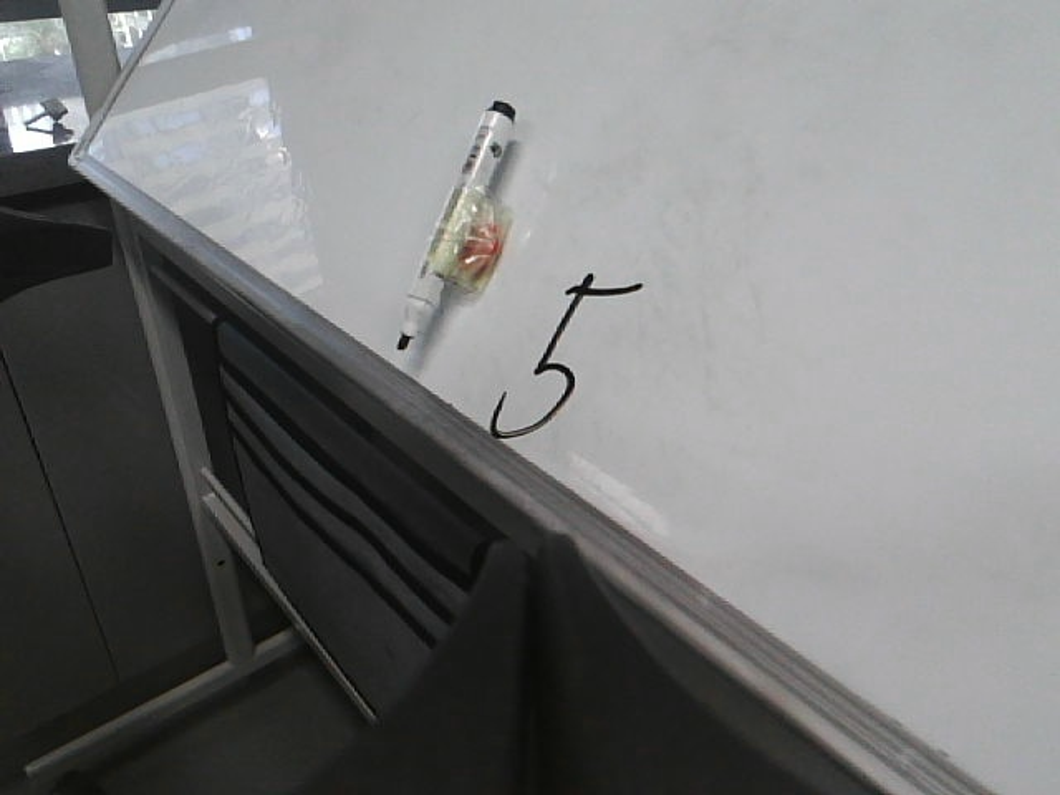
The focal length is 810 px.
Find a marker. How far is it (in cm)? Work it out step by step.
Location: (494, 125)
Edge pixels: (403, 348), (506, 103)
Apparent span = √((506 − 403)² + (348 − 103)²) = 266 px
Physical span ≈ 12.9 cm
Depth = focal length × physical span ÷ apparent span = 810 × 12.9 ÷ 266 = 39.3 cm
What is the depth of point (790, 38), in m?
0.335
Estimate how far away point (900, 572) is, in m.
0.247
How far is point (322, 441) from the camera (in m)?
0.607
